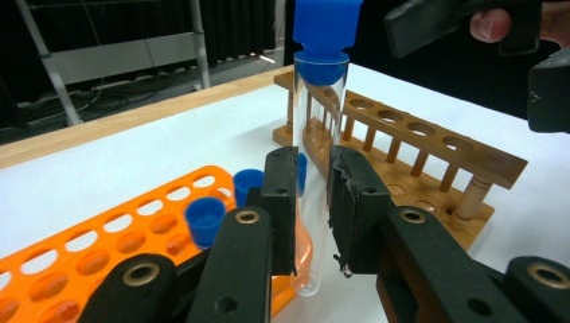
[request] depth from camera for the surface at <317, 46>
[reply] 0.06 metres
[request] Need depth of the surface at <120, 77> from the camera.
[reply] 1.96 metres
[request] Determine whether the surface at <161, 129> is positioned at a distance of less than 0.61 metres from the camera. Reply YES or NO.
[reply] YES
